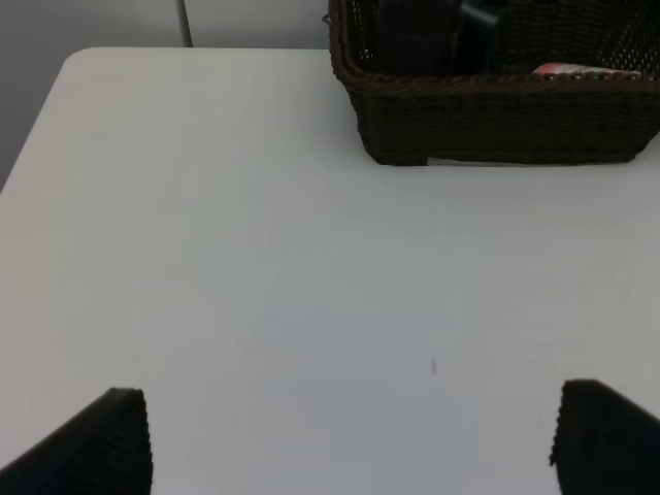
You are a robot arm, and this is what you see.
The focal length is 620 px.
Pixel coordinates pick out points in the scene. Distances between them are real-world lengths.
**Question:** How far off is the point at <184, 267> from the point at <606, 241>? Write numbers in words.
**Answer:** Three hundred twenty-six millimetres.

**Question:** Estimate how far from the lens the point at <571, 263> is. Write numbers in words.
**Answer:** Four hundred seventy-seven millimetres.

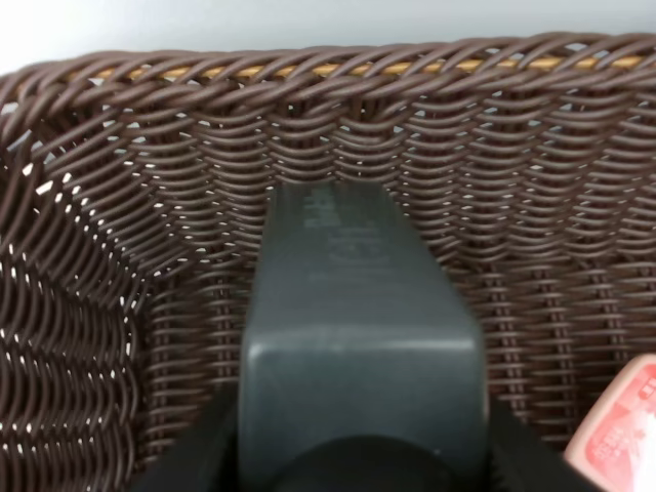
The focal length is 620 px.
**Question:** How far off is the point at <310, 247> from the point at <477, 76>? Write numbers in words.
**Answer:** Eighty-four millimetres.

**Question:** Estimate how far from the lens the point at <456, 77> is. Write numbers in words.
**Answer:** One hundred seventy-three millimetres.

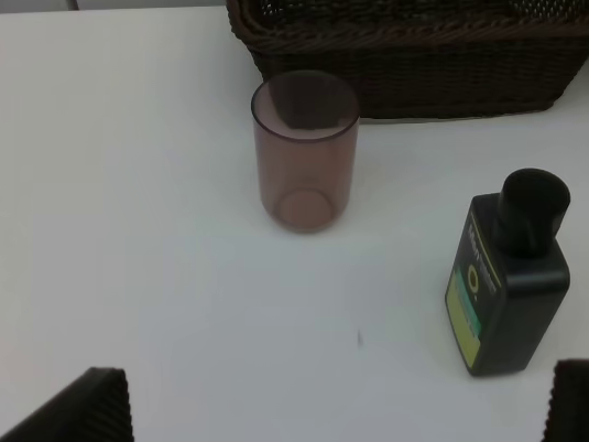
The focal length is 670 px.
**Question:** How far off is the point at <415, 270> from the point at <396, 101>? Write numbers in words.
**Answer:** One hundred forty-five millimetres.

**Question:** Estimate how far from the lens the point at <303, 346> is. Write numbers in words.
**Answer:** Four hundred fifteen millimetres.

